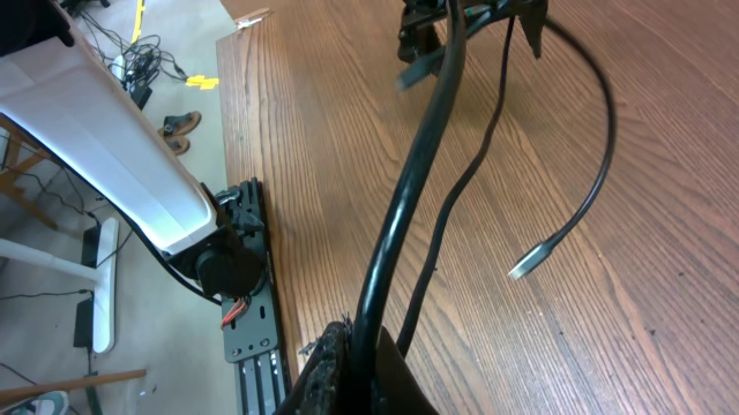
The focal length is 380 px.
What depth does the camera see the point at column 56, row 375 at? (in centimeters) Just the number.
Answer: 157.9
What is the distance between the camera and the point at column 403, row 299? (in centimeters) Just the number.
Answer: 43.2
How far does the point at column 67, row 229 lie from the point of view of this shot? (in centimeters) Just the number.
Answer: 199.2
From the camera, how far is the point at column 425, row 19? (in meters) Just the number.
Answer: 0.335
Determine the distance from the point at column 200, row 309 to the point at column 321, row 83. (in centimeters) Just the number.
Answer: 122.6
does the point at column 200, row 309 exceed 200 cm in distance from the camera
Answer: No
